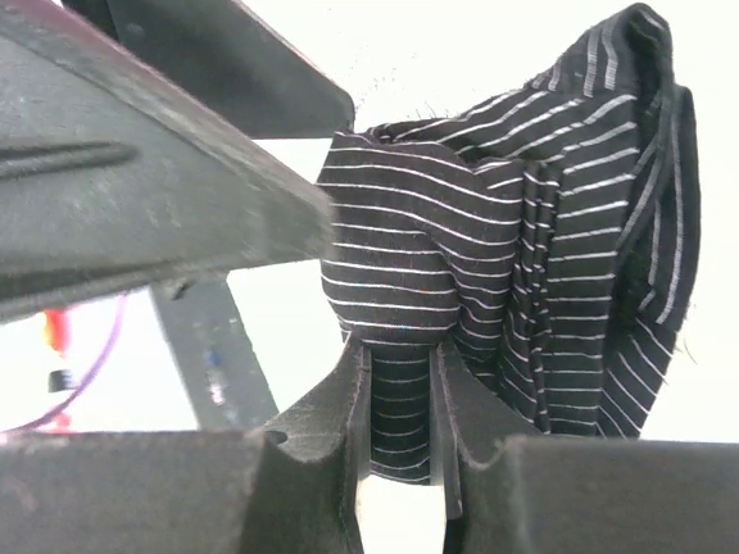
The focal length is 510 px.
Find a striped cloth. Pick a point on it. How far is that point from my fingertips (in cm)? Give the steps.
Where the fingertips would meet: pixel (406, 343), depth ~ 14.9 cm
Striped cloth: pixel (522, 227), depth ~ 11.9 cm
Ahead = object depth - fingertip depth = 11.9 - 14.9 = -3.0 cm
Right of the fingertips ~ 2.8 cm
Down from the fingertips ~ -3.1 cm
Total distance = sqrt(ahead**2 + right**2 + down**2) = sqrt((-3.0)**2 + 2.8**2 + (-3.1)**2) = 5.1 cm
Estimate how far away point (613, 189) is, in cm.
11.2
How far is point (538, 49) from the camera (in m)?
0.131
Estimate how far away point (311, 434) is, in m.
0.076
